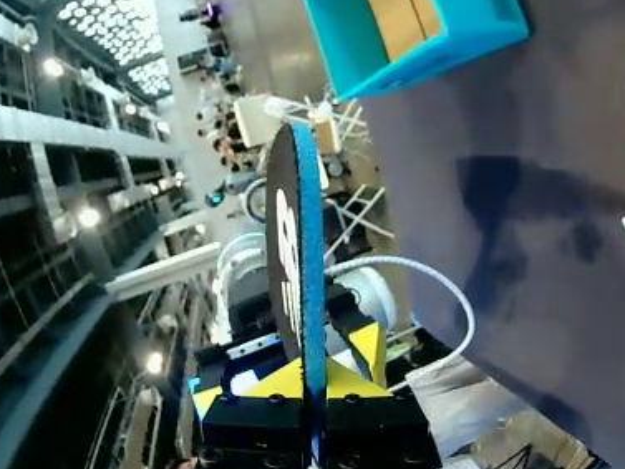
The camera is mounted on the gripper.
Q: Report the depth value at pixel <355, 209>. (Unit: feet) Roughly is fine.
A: 11
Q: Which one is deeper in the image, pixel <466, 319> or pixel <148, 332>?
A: pixel <148, 332>
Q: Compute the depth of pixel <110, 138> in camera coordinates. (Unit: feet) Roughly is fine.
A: 23
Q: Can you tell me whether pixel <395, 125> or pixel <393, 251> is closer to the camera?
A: pixel <395, 125>
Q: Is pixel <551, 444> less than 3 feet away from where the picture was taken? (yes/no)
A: no
